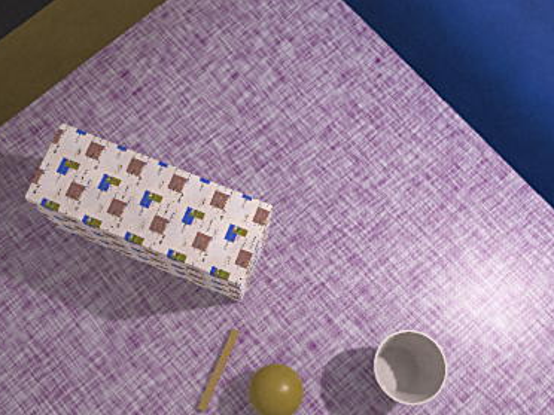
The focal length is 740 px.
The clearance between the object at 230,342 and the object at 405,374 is 16.9 cm.
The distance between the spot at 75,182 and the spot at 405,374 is 46.9 cm.
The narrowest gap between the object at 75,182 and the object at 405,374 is 17.1 cm.
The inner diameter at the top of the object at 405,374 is 7.9 cm.
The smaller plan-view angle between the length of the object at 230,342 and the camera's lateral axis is 67 degrees.
